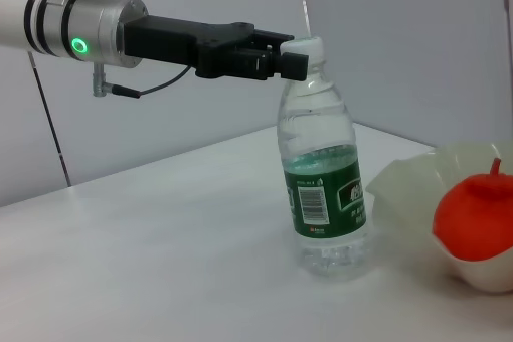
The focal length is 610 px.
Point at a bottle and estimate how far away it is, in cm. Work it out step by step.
Location: (316, 136)
Opposite edges: (301, 39), (337, 275)
Apparent size = √((337 - 301)² + (275 - 39)²) = 239 px
Actual size ≈ 19.1 cm
Distance = focal length · actual size / apparent size = 610 · 19.1 / 239 = 48.7 cm
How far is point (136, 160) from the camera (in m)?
0.894
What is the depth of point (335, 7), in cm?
86.3
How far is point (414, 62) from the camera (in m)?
0.733
